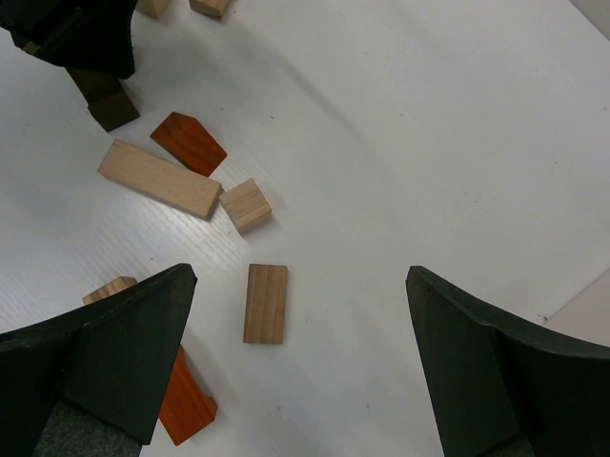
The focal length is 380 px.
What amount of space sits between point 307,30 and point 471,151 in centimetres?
19.0

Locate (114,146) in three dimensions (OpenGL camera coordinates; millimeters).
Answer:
(-153, 62, -286)

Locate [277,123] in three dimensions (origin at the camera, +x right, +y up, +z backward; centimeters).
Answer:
(-3.1, 8.9, -32.5)

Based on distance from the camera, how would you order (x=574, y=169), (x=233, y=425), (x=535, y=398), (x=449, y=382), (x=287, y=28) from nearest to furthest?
(x=535, y=398)
(x=449, y=382)
(x=233, y=425)
(x=287, y=28)
(x=574, y=169)

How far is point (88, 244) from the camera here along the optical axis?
286mm

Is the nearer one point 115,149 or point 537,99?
point 115,149

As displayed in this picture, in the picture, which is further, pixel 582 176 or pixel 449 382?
pixel 582 176

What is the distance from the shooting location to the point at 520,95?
370 mm

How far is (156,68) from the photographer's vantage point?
0.316 meters

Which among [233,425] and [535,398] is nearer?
[535,398]

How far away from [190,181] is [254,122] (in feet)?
0.253

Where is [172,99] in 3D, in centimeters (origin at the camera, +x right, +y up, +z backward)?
(-11.9, 10.7, -31.4)

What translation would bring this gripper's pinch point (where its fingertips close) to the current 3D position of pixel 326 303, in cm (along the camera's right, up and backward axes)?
(1.6, -4.4, -15.8)

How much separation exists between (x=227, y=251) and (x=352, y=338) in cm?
12.4

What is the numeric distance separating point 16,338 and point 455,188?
0.332 m

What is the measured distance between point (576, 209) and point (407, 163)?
0.577 feet

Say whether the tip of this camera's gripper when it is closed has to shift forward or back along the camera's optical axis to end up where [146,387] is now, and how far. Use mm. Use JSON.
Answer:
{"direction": "back", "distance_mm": 40}

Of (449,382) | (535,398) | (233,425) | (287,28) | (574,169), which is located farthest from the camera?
(574,169)

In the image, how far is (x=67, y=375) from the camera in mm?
75

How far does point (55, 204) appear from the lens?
286mm

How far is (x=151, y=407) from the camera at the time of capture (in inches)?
4.46

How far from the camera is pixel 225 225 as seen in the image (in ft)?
0.998

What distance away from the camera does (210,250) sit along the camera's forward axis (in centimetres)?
29.9

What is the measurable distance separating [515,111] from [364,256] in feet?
0.700

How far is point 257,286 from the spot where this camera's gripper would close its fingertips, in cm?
14.4

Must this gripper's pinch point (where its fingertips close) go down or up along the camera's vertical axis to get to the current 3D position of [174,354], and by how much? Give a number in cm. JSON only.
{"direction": "down", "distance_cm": 2.7}

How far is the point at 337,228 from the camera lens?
319mm
